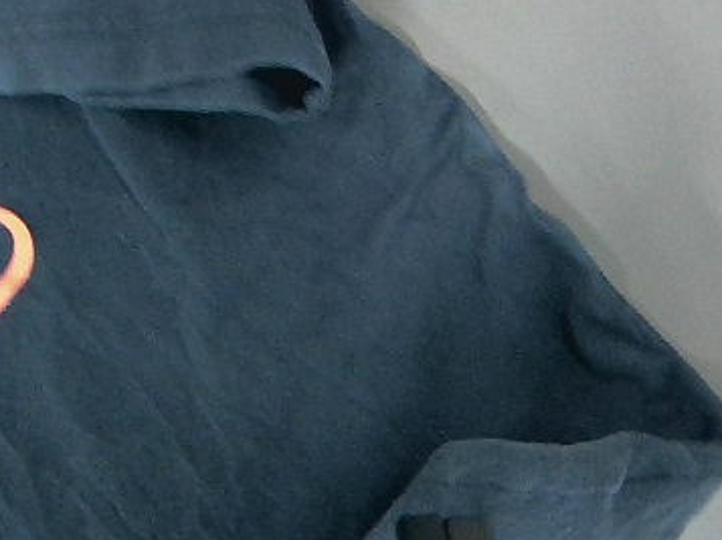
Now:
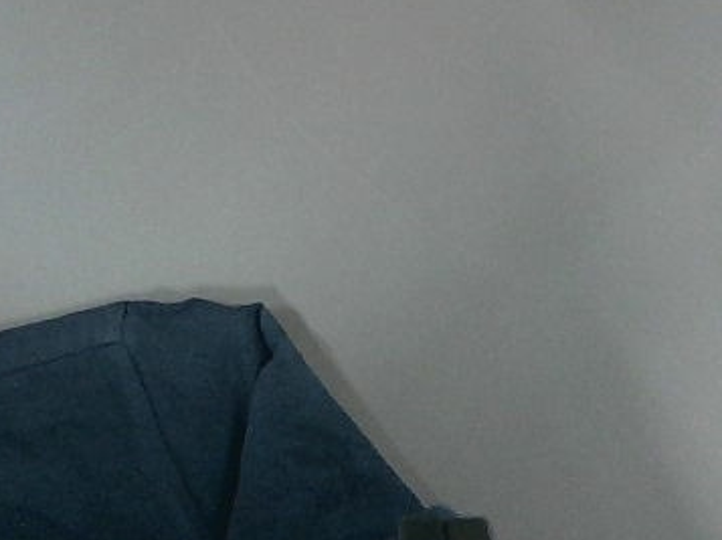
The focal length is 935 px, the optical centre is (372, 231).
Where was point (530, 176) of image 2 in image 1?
out of view
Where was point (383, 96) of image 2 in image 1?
out of view
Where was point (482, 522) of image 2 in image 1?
on the gripper
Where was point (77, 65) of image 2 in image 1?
out of view
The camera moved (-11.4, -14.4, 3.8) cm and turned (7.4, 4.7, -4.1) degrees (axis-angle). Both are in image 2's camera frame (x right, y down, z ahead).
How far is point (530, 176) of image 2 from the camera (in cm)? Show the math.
Match in image 1: out of view, so can't triangulate
Depth by eye ≈ 33.3 cm
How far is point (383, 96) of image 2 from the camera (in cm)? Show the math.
Match in image 1: out of view, so can't triangulate
Depth by eye ≈ 34.6 cm
